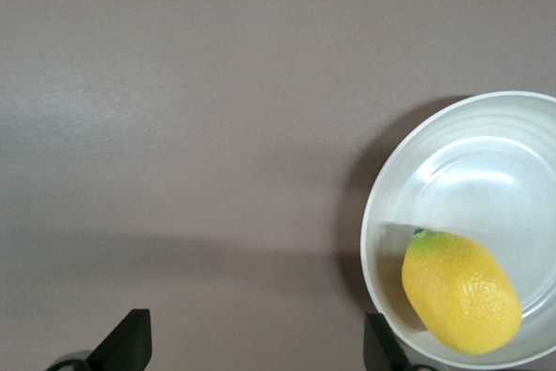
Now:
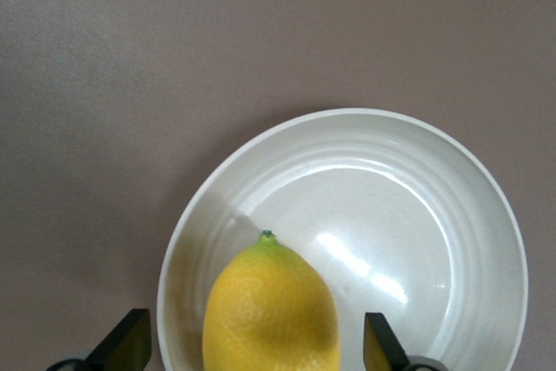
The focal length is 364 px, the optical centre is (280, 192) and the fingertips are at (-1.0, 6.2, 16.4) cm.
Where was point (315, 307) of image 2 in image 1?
[482, 264]
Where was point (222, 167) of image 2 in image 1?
[370, 200]
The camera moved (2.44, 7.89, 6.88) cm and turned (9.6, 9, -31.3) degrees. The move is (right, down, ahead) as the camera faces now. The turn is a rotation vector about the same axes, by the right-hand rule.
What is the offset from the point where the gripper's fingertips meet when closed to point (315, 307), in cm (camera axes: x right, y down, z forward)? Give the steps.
Same point in image 1: (482, 264)
Lens distortion: small
Without the rotation = (482, 264) rotated by (-9.6, -9, 31.3) degrees = (345, 403)
Shift in y = 403 - 307 = 96 px
Pixels from centre = 403 - 192 = 211 px
Depth = (focal length * move down - pixels from centre * move ahead) / shift = (364 * 7.89 - 211 * 6.88) / 96 = (2871.96 - 1451.68) / 96 = 1420.28 / 96 = 14.8 cm
Right of the camera = (x - centre x) * depth / focal length = (315 - 280) * 14.8 / 364 = 1.4 cm
Down from the camera = (y - centre y) * depth / focal length = (307 - 192) * 14.8 / 364 = 4.7 cm
Offset = (right, down, depth) - fingertips = (1.4, 4.7, 14.8) - (-1.0, 6.2, 16.4) = (2.4, -1.5, -1.6) cm
Is that point where the fingertips would close? maybe
